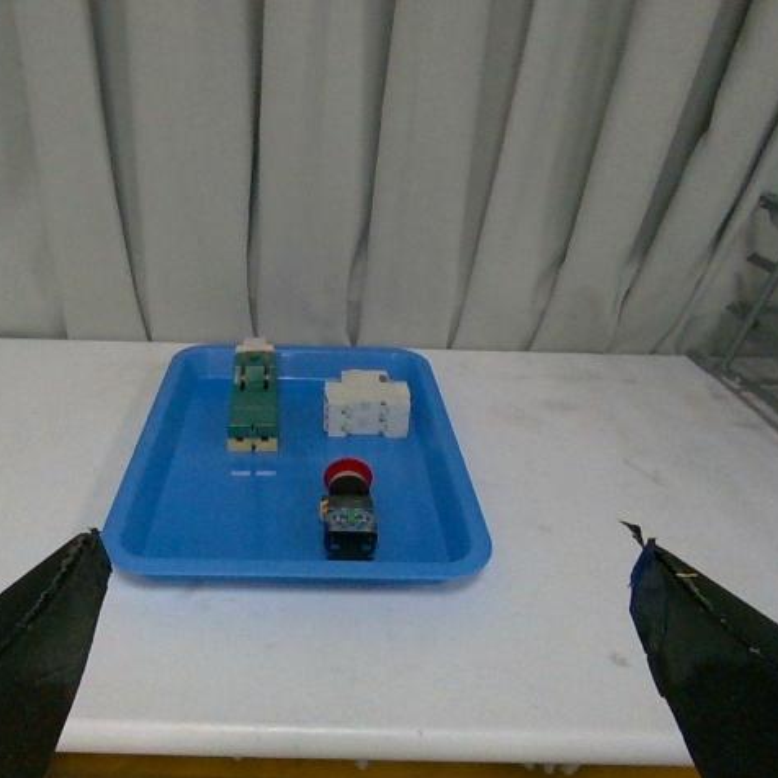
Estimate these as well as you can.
The side-to-side move that centers the gripper on the blue tray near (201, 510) is 8.5 cm to the left.
Looking down the gripper's axis, the fingertips are behind the blue tray by 31.6 cm.
